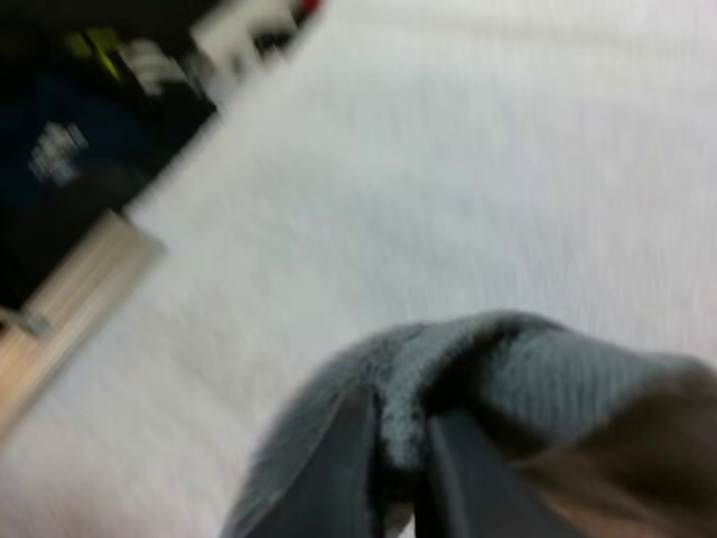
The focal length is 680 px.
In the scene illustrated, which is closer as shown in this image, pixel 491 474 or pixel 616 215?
pixel 491 474

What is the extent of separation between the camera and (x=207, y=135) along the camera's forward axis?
653 mm

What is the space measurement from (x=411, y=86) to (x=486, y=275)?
0.673 ft

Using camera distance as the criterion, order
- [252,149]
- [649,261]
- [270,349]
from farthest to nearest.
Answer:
[252,149], [270,349], [649,261]

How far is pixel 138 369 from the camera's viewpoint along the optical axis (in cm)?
53.5

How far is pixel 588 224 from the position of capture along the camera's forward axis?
1.460ft

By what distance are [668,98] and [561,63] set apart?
89mm

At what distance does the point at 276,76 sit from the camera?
0.660 metres

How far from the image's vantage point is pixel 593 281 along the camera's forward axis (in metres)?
0.423

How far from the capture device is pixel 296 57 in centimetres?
66.3

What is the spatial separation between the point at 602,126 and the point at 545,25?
0.401ft

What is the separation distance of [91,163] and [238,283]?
17.69 inches

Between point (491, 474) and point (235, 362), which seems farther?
point (235, 362)

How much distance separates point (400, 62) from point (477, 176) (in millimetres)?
159

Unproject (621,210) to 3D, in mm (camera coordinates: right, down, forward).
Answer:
(163, -45, 441)

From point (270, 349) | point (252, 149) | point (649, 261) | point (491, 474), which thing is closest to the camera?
point (491, 474)

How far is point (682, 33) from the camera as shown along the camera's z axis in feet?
1.618

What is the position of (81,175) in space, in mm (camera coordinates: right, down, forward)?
(-364, -133, 877)

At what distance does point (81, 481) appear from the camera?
503 millimetres

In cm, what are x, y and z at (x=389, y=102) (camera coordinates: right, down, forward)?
(1.9, -15.0, 57.8)

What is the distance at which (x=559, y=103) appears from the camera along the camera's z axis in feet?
1.657

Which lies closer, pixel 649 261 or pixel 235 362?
pixel 649 261

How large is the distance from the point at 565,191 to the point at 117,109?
0.693m
